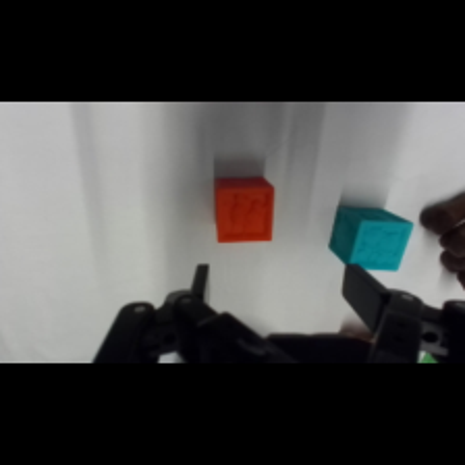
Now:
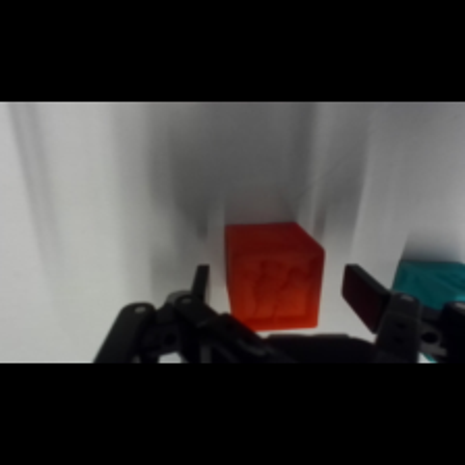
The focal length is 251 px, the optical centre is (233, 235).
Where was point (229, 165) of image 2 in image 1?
[216, 134]
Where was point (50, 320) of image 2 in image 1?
[93, 245]
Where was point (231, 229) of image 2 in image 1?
[218, 180]
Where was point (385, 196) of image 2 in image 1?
[325, 158]
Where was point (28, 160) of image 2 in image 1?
[83, 130]
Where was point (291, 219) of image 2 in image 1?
[260, 173]
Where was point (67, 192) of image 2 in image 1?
[108, 152]
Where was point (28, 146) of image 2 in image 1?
[83, 120]
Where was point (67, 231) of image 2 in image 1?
[107, 180]
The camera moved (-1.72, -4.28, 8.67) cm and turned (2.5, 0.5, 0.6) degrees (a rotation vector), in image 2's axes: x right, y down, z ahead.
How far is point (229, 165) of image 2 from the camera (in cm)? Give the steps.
Same point in image 1: (216, 134)
Lens distortion: small
With the camera's turn undone = (216, 134) rotated by (-2.5, -0.5, -0.6) degrees = (213, 147)
Disparity in y = 147 - 165 = -18 px
Pixels from centre = 147 - 235 = -88 px
Depth = (focal length * move down - pixels from centre * move ahead) / disparity = (251 * (-4.28) - (-88) * 8.67) / (-18) = (-1074.28 - (-762.96)) / (-18) = -311.32 / (-18) = 17.3 cm
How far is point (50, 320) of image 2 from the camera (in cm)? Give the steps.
Same point in image 1: (93, 245)
Lens distortion: small
With the camera's turn undone = (93, 245) rotated by (-2.5, -0.5, -0.6) degrees = (90, 258)
Disparity in y = 258 - 320 = -62 px
Pixels from centre = 258 - 235 = 23 px
Depth = (focal length * move down - pixels from centre * move ahead) / disparity = (251 * (-4.28) - 23 * 8.67) / (-62) = (-1074.28 - 199.41) / (-62) = -1273.69 / (-62) = 20.5 cm
